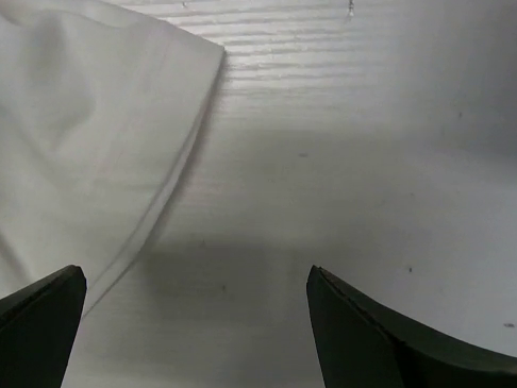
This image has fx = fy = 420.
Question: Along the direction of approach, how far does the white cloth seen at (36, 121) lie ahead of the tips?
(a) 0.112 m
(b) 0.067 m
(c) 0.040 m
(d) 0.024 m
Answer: b

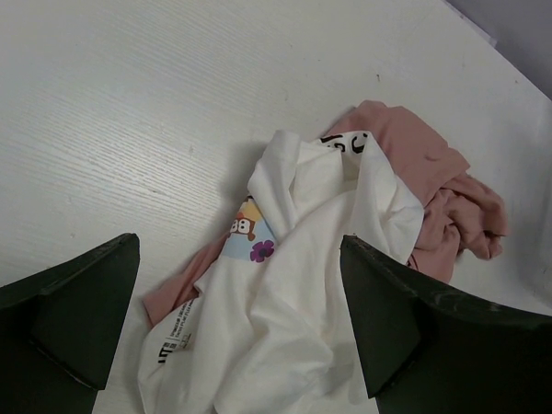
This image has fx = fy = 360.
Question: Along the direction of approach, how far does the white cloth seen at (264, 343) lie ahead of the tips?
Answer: 0.006 m

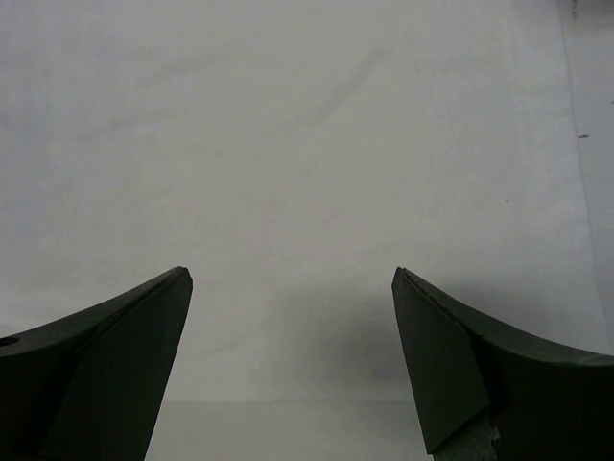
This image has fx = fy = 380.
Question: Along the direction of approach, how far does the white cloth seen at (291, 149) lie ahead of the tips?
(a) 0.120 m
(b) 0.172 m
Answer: a

